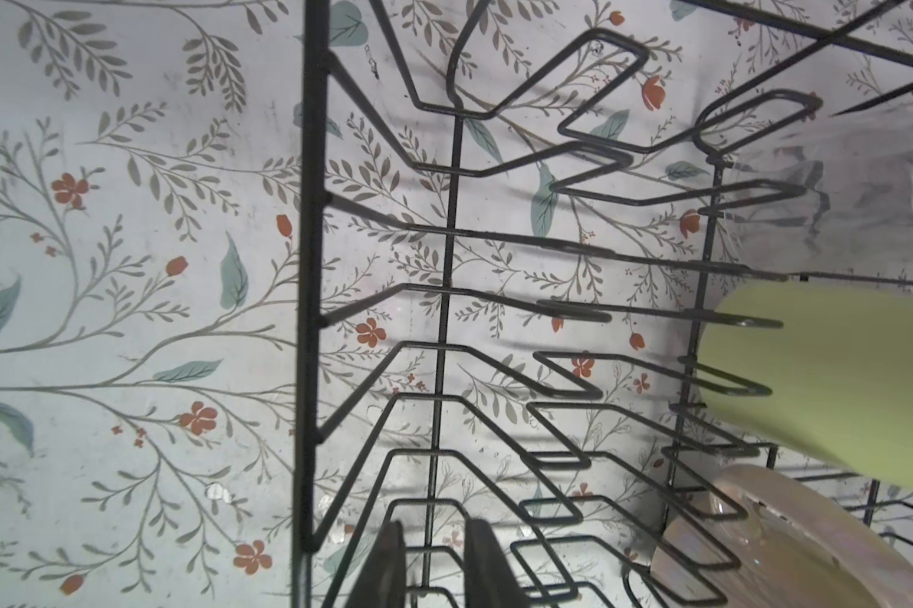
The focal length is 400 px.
A puck slides from the yellow-green mug horizontally toward the left border of the image. Will it go over the image's central vertical line?
Answer:
Yes
Starting from the middle of the photo, should the arm slide right or left to touch the yellow-green mug?
Answer:
Right
